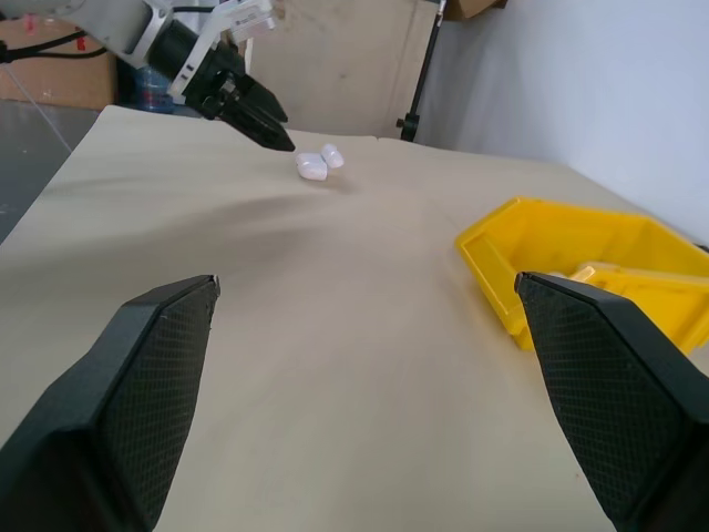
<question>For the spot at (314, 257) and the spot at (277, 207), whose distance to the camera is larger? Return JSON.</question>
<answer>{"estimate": "spot at (277, 207)"}</answer>
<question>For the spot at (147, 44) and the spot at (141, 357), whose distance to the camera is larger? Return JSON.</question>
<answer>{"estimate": "spot at (147, 44)"}</answer>
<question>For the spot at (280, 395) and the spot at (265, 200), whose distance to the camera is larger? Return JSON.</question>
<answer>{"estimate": "spot at (265, 200)"}</answer>
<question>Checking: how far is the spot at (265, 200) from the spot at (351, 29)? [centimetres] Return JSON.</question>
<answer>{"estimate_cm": 67.1}</answer>
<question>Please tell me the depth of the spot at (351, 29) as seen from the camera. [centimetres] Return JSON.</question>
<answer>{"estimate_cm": 94.3}</answer>
